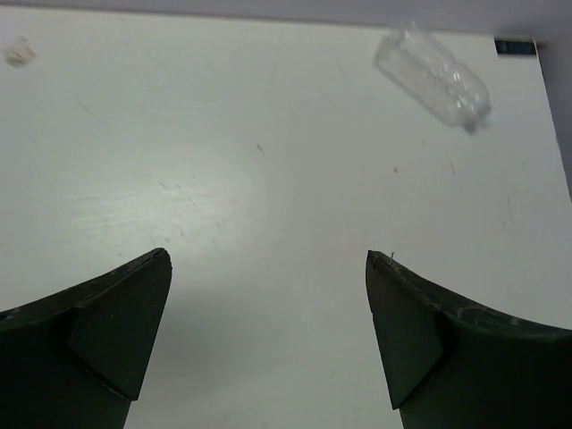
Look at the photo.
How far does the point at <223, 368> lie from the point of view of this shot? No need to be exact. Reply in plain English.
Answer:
It's about 391 millimetres away.
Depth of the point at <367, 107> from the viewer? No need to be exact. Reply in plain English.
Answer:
Estimated at 498 millimetres.
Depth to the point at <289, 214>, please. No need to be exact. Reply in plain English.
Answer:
Depth: 438 millimetres.
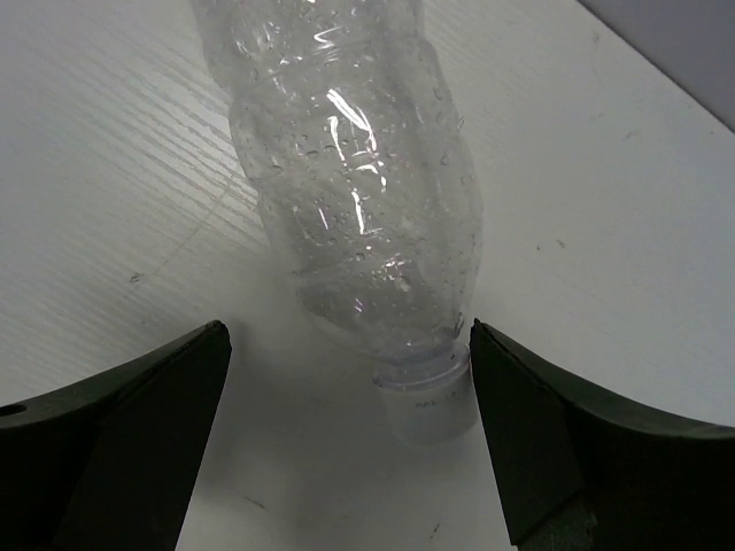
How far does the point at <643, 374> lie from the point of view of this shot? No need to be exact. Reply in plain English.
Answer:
It's about 195 millimetres away.
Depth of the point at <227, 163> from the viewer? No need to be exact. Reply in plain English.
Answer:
Estimated at 159 millimetres.
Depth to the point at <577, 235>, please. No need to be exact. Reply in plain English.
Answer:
Depth: 183 millimetres.
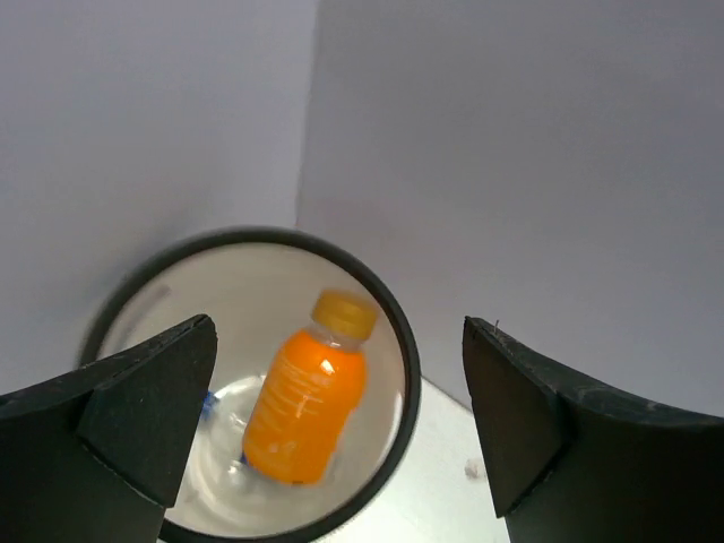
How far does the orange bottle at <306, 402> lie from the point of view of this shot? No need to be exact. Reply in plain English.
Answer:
It's about 272 millimetres away.
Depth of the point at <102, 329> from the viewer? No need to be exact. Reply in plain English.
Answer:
Estimated at 256 millimetres.
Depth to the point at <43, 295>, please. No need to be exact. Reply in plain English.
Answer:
Depth: 238 millimetres.
